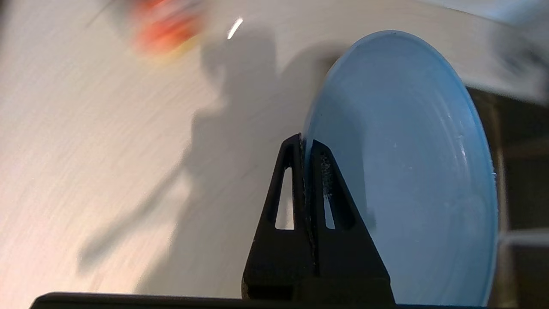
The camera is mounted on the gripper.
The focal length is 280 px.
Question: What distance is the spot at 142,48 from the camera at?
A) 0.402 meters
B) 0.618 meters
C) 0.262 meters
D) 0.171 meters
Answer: C) 0.262 meters

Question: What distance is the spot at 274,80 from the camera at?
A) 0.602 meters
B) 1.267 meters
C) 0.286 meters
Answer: C) 0.286 meters

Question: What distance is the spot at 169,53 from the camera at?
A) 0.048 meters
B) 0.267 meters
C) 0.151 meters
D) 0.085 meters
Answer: B) 0.267 meters

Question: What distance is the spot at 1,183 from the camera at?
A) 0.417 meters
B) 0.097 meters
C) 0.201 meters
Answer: C) 0.201 meters

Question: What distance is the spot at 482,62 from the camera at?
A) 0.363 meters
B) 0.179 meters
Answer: A) 0.363 meters

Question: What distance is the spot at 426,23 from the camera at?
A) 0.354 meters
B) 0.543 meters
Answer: A) 0.354 meters

